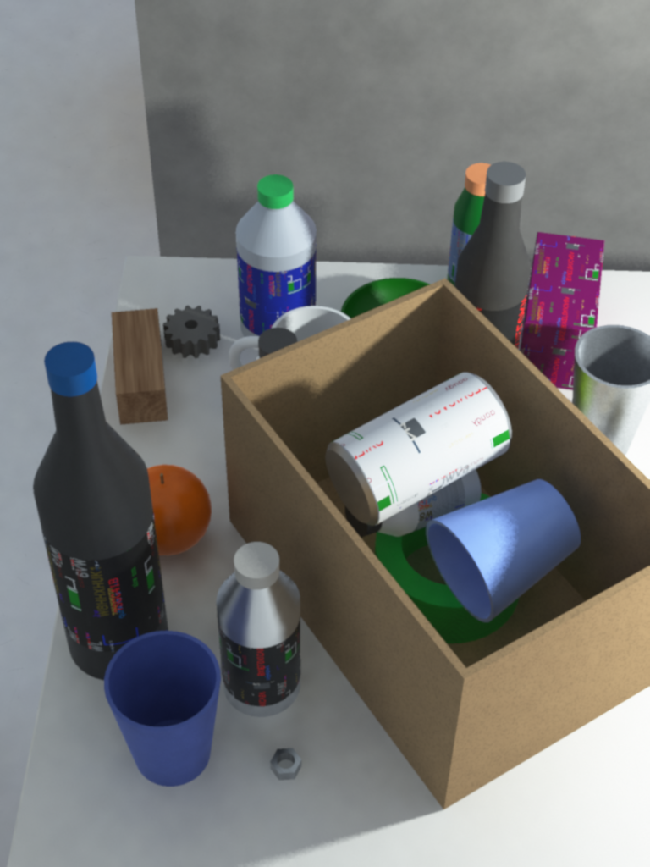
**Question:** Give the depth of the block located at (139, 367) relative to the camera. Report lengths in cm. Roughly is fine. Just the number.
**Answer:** 121

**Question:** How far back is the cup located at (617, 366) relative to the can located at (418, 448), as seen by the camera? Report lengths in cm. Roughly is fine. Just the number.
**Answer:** 20

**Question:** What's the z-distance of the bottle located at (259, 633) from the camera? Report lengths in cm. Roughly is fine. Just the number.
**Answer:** 95

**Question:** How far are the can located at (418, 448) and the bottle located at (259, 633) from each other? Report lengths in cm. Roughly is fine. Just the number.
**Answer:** 17

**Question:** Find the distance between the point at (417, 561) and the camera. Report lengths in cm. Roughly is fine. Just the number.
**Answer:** 112

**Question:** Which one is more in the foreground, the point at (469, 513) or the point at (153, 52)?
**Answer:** point at (469, 513)

